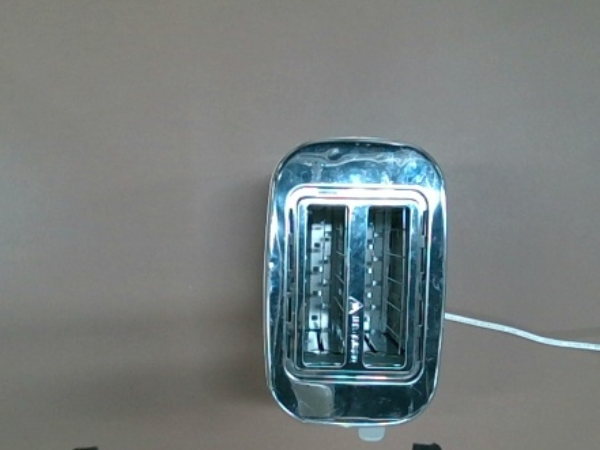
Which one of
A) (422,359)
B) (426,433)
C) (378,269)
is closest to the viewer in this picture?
(422,359)

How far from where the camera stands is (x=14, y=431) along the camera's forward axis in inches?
24.57

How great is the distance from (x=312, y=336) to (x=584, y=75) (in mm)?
440

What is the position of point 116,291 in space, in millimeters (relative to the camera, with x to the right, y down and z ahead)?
(-222, 81, 627)

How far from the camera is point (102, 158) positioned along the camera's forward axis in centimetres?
63.0

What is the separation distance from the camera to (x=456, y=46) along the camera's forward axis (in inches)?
24.85

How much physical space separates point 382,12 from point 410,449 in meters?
0.52

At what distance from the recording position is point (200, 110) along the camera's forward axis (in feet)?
2.07

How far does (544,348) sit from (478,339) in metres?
0.08

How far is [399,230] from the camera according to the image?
19.95 inches

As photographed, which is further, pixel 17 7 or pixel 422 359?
pixel 17 7

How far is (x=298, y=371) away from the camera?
444 mm

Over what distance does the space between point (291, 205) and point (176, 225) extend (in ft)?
0.75

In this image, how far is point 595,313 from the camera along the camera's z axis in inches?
24.66

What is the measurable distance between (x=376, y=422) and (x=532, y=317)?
287 millimetres

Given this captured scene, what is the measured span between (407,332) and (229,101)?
1.126 feet

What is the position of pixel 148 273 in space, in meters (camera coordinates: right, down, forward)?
(-0.182, 0.059, 0.628)

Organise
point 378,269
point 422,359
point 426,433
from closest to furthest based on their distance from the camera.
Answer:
point 422,359, point 378,269, point 426,433

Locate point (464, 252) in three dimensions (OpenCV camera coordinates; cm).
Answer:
(19.5, 3.3, 62.8)

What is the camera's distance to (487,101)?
630 millimetres

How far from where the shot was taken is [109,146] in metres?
0.63

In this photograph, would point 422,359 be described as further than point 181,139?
No

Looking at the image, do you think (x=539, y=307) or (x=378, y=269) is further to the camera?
(x=539, y=307)
